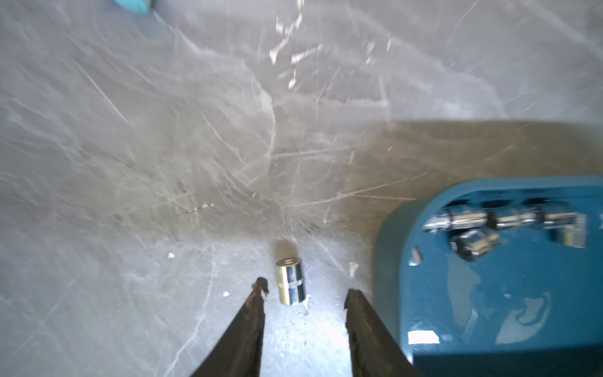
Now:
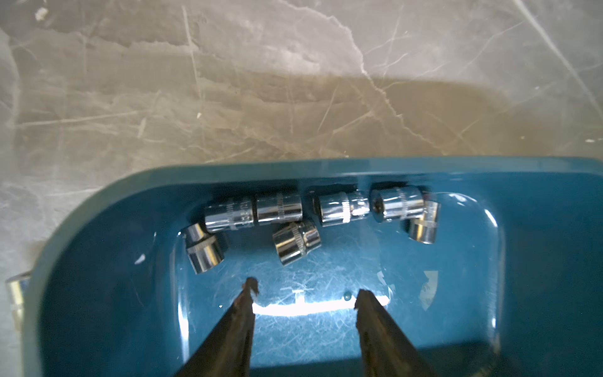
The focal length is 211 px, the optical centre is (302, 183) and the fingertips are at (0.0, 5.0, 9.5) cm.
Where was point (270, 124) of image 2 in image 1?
[440, 155]
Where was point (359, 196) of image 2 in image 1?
[525, 208]
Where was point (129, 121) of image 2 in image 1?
[343, 152]
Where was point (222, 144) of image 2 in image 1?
[406, 169]
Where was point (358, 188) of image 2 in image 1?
[517, 202]
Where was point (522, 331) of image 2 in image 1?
out of view
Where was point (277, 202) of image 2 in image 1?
[467, 211]
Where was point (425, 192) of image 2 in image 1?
[567, 206]
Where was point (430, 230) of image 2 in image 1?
[581, 236]
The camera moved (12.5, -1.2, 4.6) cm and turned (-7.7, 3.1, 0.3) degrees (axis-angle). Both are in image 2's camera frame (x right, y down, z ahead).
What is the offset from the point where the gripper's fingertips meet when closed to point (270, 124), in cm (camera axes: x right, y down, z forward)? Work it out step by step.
In image 1: (440, 155)
Lens distortion: small
Corrected for the turn = (440, 155) rotated by (7.7, -3.1, -0.3) degrees = (427, 126)
Disparity in x = 427 - 270 = 157 px
Pixels from centre = 427 - 302 = 125 px
Depth = (focal length * move right - pixels from centre * move ahead) / disparity = (211 * 12.5 - 125 * 4.6) / 157 = (2637.5 - 575) / 157 = 2062.5 / 157 = 13.1 cm
Right of the camera: about -2.0 cm
Down from the camera: about -3.4 cm
From the fingertips = (right, down, depth) - fingertips = (-2.0, -3.4, 13.1) - (0.0, 5.0, 9.5) = (-2.0, -8.4, 3.6) cm
If I closed now, would that point be between the fingertips? no
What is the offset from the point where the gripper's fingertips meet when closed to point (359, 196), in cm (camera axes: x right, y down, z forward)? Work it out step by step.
In image 1: (525, 208)
Lens distortion: small
Corrected for the turn = (525, 208) rotated by (7.7, -3.1, -0.3) degrees = (501, 178)
Disparity in x = 501 - 359 = 142 px
Pixels from centre = 501 - 302 = 199 px
Depth = (focal length * move right - pixels from centre * move ahead) / disparity = (211 * 12.5 - 199 * 4.6) / 142 = (2637.5 - 915.4) / 142 = 1722.1 / 142 = 12.1 cm
Right of the camera = (x - centre x) * depth / focal length = (359 - 302) * 12.1 / 211 = 3.3 cm
Down from the camera = (y - centre y) * depth / focal length = (196 - 183) * 12.1 / 211 = 0.7 cm
From the fingertips = (right, down, depth) - fingertips = (3.3, 0.7, 12.1) - (0.0, 5.0, 9.5) = (3.3, -4.3, 2.6) cm
If I closed now, would that point be between the fingertips? no
